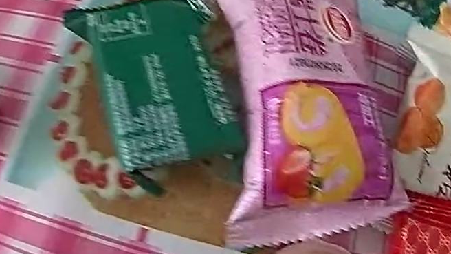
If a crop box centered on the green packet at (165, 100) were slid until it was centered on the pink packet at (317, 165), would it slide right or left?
right
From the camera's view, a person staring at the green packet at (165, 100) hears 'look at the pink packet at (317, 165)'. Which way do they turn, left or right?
right
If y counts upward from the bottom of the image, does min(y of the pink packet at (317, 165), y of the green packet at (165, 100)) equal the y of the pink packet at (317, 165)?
yes
